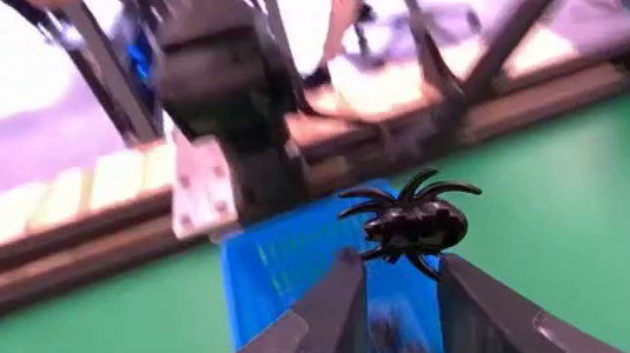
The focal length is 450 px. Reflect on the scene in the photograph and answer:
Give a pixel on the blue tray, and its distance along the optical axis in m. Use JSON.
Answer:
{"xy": [277, 257], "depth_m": 0.278}

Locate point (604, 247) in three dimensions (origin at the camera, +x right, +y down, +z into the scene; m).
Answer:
(0.183, 0.045, 0.263)

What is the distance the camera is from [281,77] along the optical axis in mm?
302

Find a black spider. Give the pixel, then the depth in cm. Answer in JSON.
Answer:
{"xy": [411, 222], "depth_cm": 10.0}

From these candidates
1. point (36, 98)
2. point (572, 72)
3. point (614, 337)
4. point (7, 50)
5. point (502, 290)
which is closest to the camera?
point (502, 290)

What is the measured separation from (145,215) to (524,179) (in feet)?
0.988

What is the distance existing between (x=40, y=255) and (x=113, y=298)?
0.087m

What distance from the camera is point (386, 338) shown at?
249mm

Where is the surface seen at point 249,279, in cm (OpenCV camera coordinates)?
(-3.8, 6.0, 26.3)

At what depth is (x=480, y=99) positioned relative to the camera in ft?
1.194

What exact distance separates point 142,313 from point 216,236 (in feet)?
0.242

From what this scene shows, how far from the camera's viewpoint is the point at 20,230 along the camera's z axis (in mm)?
405

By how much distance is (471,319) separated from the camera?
7.8 cm

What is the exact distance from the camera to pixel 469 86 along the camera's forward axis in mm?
336

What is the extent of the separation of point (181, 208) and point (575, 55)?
35.1 cm

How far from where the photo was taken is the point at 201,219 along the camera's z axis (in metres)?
0.348

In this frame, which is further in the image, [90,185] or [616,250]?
[90,185]

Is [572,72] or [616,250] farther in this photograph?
[572,72]

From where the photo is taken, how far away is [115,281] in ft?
1.156
